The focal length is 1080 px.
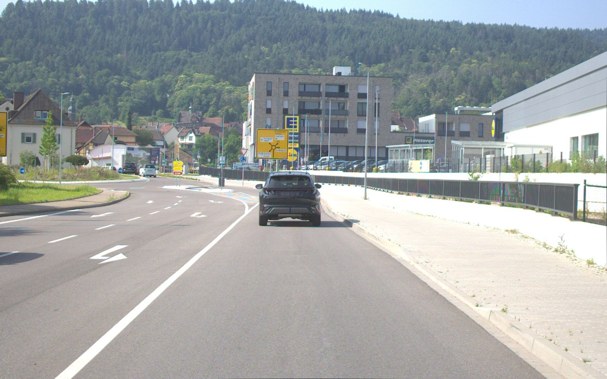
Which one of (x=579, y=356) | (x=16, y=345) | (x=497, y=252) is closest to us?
(x=579, y=356)

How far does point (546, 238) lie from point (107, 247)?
31.8 ft

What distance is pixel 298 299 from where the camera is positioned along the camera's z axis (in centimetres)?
1367

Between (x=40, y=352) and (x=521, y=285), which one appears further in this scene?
(x=521, y=285)

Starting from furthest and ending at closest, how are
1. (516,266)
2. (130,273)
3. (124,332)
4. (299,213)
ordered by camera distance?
(299,213) > (516,266) > (130,273) > (124,332)

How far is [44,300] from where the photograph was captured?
1316cm

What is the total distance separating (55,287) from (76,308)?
239 cm

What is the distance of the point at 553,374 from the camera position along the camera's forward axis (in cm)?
863

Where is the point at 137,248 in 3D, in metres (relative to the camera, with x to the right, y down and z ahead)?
(-3.48, 1.32, 23.04)

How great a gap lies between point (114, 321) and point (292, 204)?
20326 millimetres

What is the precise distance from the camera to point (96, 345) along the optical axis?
9770 mm

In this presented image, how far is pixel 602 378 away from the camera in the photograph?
7.91 metres

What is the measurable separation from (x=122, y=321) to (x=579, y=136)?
63164 millimetres

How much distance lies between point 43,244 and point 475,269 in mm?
10972

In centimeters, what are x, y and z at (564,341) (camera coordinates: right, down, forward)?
(235, 138, 967)

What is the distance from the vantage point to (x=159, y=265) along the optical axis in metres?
18.5

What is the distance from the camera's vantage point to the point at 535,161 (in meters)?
71.8

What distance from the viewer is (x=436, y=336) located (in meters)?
10.6

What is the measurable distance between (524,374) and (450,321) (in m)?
3.10

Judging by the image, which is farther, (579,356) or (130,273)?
(130,273)

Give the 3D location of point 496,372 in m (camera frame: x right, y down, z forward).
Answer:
(1.58, 1.50, 8.76)

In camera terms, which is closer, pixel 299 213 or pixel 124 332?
pixel 124 332

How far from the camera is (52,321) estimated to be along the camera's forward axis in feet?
37.5
